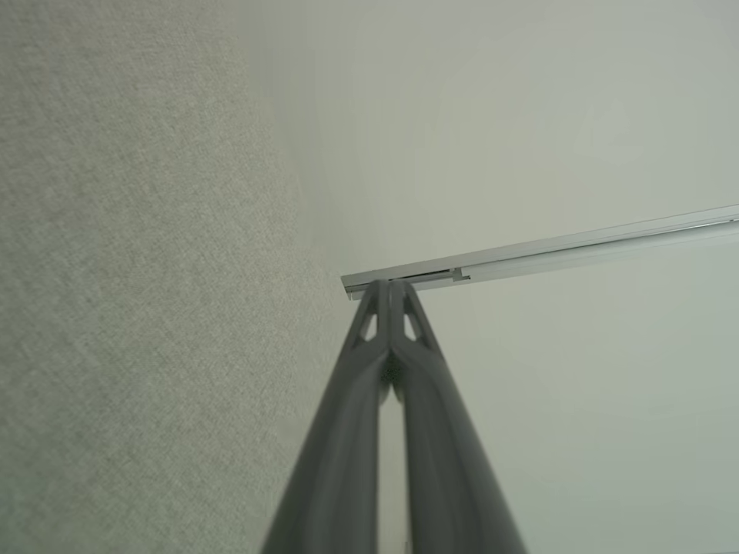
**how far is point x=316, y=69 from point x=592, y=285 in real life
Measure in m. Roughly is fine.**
Roughly 0.64 m

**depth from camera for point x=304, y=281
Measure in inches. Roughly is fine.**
Roughly 13 in

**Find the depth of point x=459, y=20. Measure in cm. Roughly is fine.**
Roughly 55 cm

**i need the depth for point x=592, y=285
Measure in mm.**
Roughly 697 mm

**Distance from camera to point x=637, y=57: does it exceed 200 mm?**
Yep

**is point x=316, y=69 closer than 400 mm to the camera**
Nope

